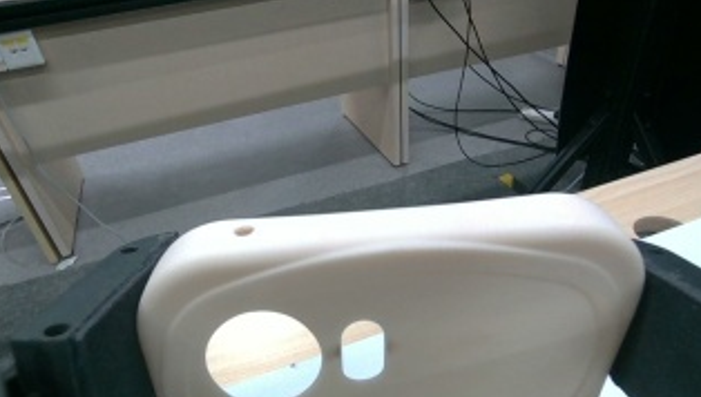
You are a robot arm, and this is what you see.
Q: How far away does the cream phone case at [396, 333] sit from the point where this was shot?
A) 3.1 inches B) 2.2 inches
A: A)
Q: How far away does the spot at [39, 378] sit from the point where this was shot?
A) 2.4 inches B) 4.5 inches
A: A)
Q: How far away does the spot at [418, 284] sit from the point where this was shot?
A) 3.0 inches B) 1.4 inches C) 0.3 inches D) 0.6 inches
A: A)
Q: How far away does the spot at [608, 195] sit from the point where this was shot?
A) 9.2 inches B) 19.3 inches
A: B)
